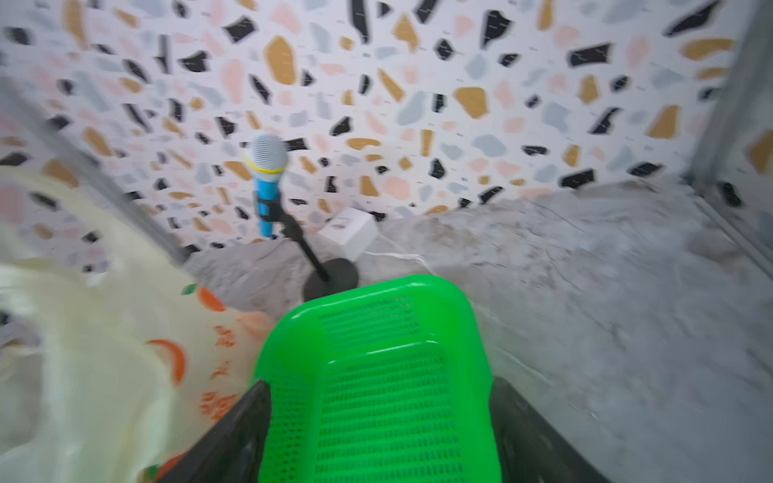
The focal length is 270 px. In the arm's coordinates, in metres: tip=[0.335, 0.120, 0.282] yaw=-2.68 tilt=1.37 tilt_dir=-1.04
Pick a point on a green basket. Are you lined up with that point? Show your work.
Green basket: at (377, 288)
Going straight down, the gripper lands: below the image
Error right in the image ≈ -0.058 m
Error up in the image ≈ 0.196 m
Image right, in the arm's axes = (cos(yaw), sin(yaw)) = (cos(-2.68), sin(-2.68)) = (-0.895, -0.445)
Image up, in the arm's axes = (-sin(yaw), cos(yaw)) = (0.445, -0.895)
Move = error right × image right + error up × image up = -0.058 × (-0.895, -0.445) + 0.196 × (0.445, -0.895) = (0.139, -0.150) m
Target = tip + move = (0.335, 0.120) + (0.139, -0.150) = (0.474, -0.030) m
Distance to move = √(0.139² + (-0.150)²) = 0.205 m
Lined up (within 0.02 m)? 0.205 ≥ 0.02, so no
